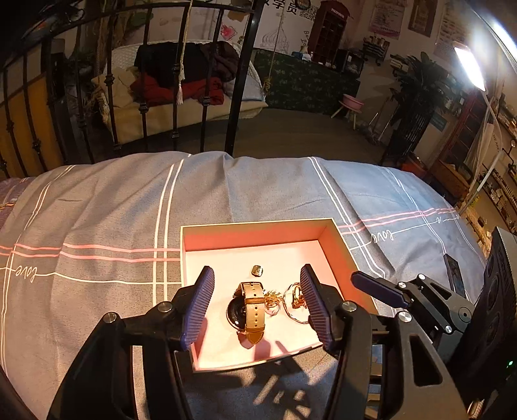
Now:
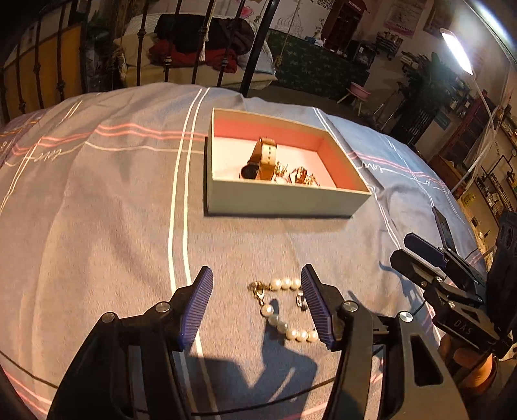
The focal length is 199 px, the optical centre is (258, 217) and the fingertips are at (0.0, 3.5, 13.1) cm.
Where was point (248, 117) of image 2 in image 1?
[231, 228]
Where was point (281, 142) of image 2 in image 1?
[274, 242]
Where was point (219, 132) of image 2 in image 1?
[197, 246]
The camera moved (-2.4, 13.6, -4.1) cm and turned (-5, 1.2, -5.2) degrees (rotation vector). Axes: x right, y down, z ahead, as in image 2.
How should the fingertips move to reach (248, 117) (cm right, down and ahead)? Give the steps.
In image 1: (231, 228)
Lens distortion: too large to triangulate
Estimated depth ≈ 26.5 cm
Right of the camera ≈ -1.3 cm
Down from the camera ≈ -14.6 cm
From the fingertips = (right, down, depth) - fingertips = (-1.3, -14.6, 26.5) - (0.0, 3.5, 13.1) = (-1.3, -18.1, 13.4) cm
Between the fingers? no
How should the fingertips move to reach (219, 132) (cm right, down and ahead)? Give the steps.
In image 1: (197, 246)
Lens distortion: too large to triangulate
Estimated depth ≈ 27.7 cm
Right of the camera ≈ -5.8 cm
Down from the camera ≈ -12.8 cm
From the fingertips = (right, down, depth) - fingertips = (-5.8, -12.8, 27.7) - (0.0, 3.5, 13.1) = (-5.8, -16.3, 14.6) cm
Between the fingers? no
